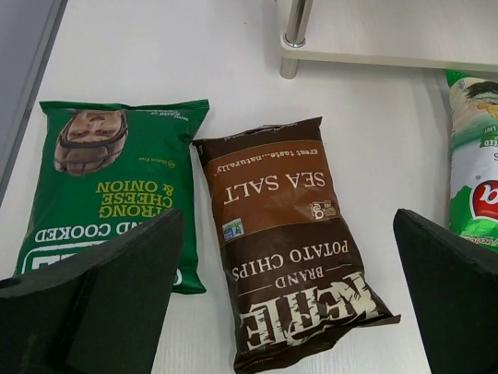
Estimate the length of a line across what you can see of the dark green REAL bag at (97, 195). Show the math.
Physical span ≈ 15.6 cm
Edge pixels: (34, 195), (193, 197)
Apparent span = sqrt((193 - 34)^2 + (197 - 195)^2) = 159 px
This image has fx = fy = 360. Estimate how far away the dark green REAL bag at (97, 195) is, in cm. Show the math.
Depth = focal length * physical span / apparent span = 360 * 15.6 / 159 = 35.3 cm
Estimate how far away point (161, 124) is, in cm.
40.0
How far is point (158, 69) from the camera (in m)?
0.505
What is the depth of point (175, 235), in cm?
13.8
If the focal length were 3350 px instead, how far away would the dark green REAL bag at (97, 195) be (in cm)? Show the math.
Depth = focal length * physical span / apparent span = 3350 * 15.6 / 159 = 328.7 cm
